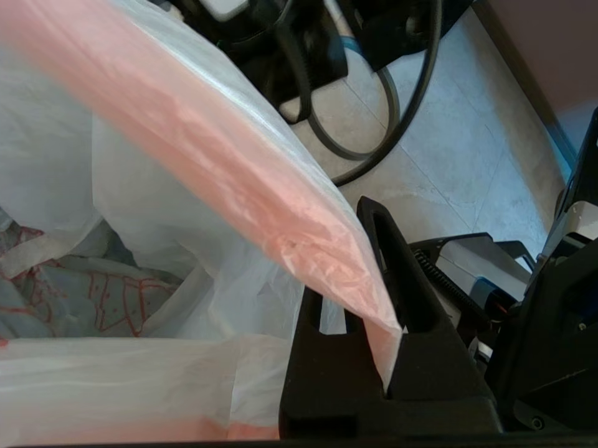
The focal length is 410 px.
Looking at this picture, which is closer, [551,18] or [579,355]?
[579,355]

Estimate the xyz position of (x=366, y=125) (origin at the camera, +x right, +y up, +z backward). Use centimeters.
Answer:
(14.7, 21.5, -87.9)

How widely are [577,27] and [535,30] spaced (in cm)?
10.3

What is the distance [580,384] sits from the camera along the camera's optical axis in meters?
0.287

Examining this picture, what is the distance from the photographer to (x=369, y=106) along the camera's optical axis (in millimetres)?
889

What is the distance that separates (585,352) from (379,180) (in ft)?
2.019

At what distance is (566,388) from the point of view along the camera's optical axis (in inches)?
11.90

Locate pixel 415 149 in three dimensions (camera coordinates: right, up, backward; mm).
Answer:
(269, 174, -929)

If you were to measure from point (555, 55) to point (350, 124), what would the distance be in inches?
29.28

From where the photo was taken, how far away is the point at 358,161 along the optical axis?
836mm

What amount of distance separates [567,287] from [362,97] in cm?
62.0

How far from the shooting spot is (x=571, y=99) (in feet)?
3.893

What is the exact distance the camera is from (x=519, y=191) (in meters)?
1.127

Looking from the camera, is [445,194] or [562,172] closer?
[445,194]

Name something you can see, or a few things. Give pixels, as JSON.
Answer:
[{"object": "pink hem", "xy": [269, 187]}]

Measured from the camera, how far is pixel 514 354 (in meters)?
0.412

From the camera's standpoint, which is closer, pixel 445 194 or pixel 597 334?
pixel 597 334

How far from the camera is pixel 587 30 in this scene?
1.045 meters
